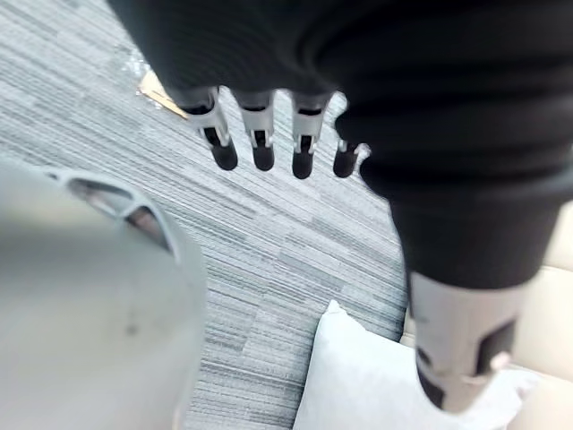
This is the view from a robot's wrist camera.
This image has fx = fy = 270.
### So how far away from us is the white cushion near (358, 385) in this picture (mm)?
505

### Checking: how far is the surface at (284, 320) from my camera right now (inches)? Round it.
24

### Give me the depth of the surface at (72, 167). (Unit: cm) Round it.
47

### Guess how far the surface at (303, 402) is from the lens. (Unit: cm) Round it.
58

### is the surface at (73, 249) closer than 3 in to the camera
nope

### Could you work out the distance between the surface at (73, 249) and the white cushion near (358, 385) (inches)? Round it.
20

